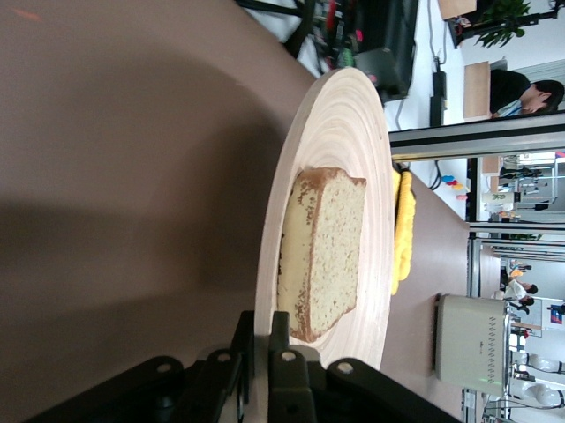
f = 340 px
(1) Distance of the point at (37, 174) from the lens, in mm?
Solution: 171 mm
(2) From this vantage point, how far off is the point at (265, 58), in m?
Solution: 0.324 m
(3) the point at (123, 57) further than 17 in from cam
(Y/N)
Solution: N
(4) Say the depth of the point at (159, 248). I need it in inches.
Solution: 9.0 in
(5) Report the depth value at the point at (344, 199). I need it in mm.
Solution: 224 mm
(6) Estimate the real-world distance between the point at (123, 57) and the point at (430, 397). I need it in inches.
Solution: 42.5 in
